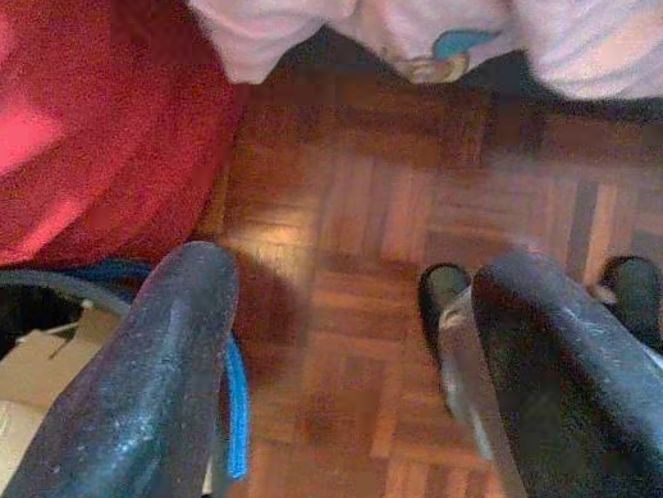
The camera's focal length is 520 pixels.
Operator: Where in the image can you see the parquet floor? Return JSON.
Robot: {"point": [353, 364]}
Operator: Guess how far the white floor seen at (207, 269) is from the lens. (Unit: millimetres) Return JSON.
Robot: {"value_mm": null}
